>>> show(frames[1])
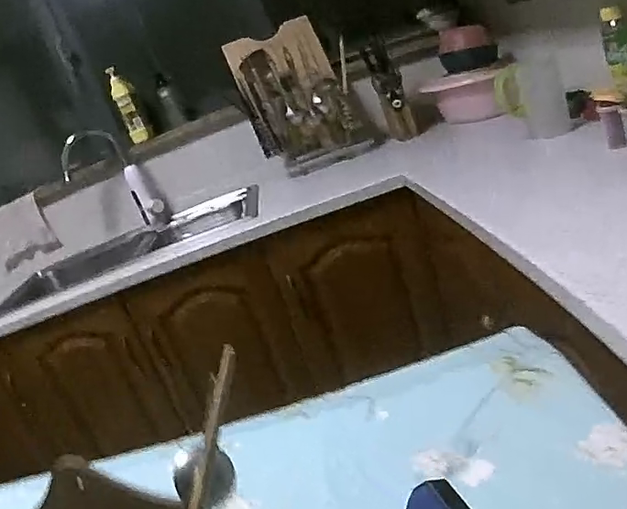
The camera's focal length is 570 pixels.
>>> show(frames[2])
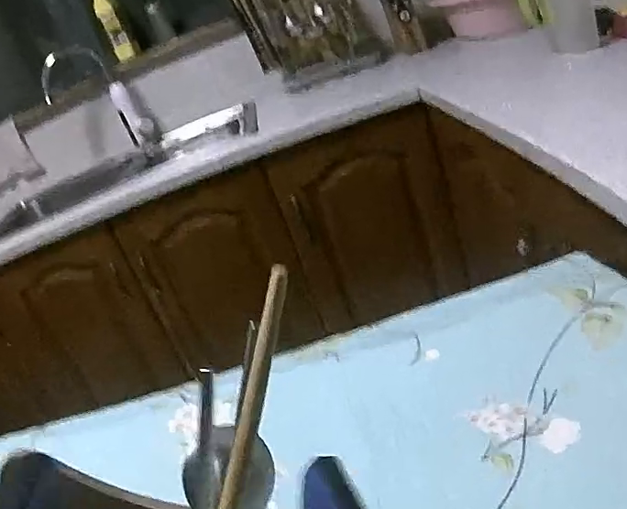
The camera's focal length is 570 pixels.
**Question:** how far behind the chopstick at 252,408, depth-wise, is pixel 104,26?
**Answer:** 1.40 meters

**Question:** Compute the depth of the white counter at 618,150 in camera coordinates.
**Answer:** 0.55 meters

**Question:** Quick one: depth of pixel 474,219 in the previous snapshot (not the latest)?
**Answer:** 0.82 meters

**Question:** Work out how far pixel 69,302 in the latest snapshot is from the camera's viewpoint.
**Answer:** 1.22 meters

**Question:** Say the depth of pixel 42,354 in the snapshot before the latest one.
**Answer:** 1.29 meters

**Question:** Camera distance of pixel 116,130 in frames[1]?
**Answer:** 1.81 meters

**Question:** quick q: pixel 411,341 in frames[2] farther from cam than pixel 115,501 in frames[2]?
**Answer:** Yes

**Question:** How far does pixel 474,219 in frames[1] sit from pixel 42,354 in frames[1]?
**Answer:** 1.08 meters

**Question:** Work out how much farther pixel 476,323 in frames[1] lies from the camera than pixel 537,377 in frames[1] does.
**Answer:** 0.54 meters

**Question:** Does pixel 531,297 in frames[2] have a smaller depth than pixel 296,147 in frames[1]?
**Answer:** Yes

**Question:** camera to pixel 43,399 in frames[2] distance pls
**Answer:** 1.32 meters

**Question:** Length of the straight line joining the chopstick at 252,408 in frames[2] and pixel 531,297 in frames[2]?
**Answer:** 0.38 meters

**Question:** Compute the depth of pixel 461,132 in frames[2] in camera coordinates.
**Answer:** 0.96 meters

